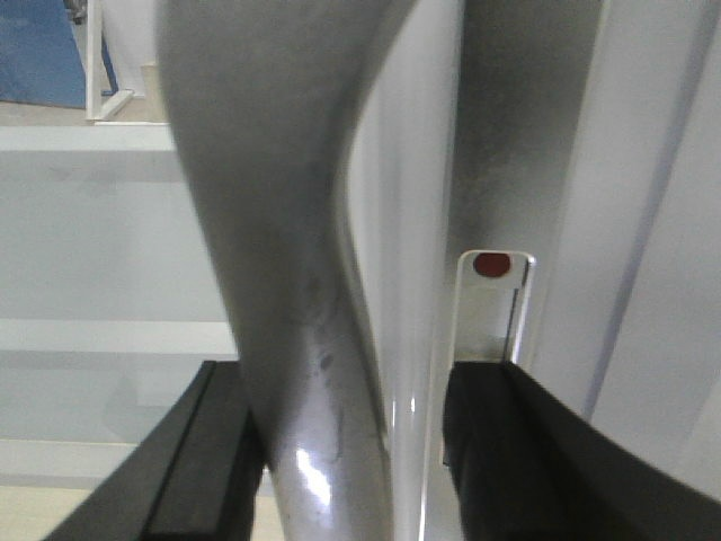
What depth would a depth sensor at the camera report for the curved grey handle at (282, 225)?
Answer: 2.3 inches
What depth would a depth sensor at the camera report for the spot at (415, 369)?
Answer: 7.9 inches
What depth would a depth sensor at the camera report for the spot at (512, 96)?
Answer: 5.7 inches
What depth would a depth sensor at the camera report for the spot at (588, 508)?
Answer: 2.5 inches
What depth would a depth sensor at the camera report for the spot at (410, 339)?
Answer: 7.6 inches
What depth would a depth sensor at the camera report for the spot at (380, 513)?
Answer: 3.7 inches
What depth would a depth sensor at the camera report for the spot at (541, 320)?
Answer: 7.3 inches
